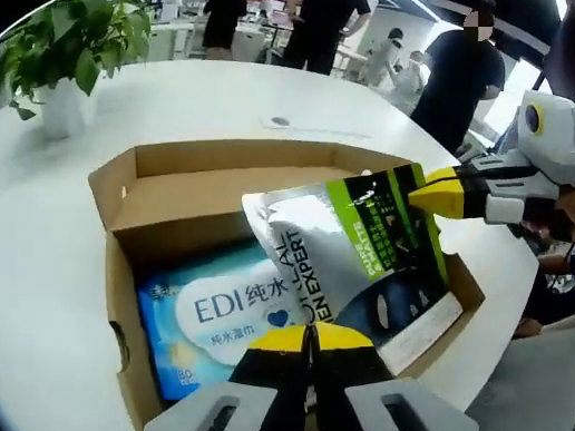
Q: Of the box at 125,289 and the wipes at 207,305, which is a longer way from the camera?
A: wipes
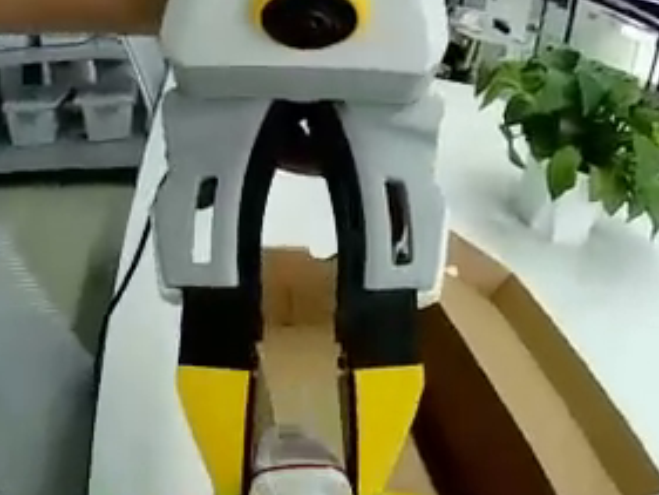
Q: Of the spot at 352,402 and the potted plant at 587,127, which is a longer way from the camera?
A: potted plant at 587,127
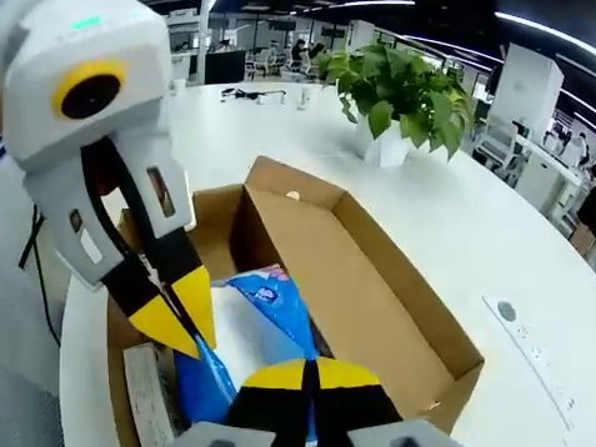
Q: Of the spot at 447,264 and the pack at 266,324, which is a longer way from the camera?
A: spot at 447,264
